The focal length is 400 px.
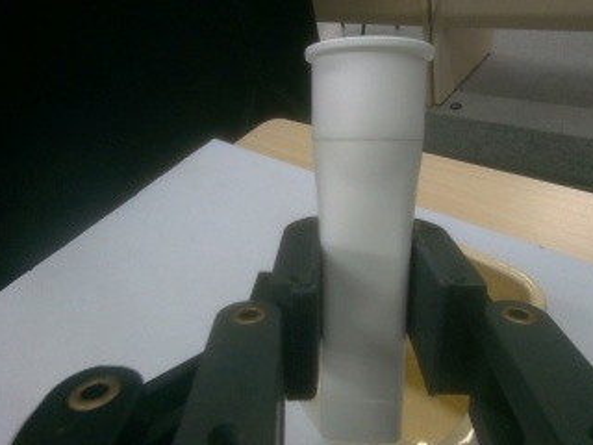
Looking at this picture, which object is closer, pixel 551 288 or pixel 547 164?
pixel 551 288

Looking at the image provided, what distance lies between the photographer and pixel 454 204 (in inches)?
14.33

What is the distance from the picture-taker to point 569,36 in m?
1.90

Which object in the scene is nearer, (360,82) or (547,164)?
(360,82)

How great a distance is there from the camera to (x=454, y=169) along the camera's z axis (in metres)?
0.40

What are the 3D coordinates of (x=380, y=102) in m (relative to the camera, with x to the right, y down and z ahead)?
(0.016, -0.022, 0.073)

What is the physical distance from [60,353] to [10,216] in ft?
0.94

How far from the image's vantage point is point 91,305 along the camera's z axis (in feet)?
1.18

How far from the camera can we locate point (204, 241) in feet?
1.26

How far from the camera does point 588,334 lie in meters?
0.23

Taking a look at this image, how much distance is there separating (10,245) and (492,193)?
55.8cm

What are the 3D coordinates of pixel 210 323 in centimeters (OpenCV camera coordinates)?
(-6.5, 7.7, 31.2)

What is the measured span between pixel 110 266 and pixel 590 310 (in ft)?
1.28

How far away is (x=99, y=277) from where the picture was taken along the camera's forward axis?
38.4 centimetres

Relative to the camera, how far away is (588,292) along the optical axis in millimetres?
249

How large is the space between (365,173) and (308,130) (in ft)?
1.51

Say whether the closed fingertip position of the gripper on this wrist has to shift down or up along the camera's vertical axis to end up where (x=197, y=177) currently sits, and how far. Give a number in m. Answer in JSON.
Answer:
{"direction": "up", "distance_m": 0.058}

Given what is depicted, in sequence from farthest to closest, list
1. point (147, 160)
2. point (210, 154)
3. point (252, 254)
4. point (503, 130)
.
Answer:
1. point (503, 130)
2. point (147, 160)
3. point (210, 154)
4. point (252, 254)

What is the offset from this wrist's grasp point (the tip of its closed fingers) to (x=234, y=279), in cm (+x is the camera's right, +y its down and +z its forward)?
(-6.8, 4.0, 22.8)

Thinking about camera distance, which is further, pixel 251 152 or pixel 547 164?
pixel 547 164

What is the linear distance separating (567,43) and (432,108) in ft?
2.69

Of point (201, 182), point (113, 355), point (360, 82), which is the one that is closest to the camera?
point (360, 82)

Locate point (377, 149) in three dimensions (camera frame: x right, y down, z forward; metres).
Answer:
(0.015, -0.014, 0.074)

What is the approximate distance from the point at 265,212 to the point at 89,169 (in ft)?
1.17

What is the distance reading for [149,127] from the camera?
0.69 metres

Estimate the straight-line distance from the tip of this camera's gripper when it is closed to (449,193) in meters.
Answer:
0.30

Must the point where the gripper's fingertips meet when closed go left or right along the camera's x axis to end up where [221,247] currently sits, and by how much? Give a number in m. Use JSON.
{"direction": "left", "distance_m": 0.084}
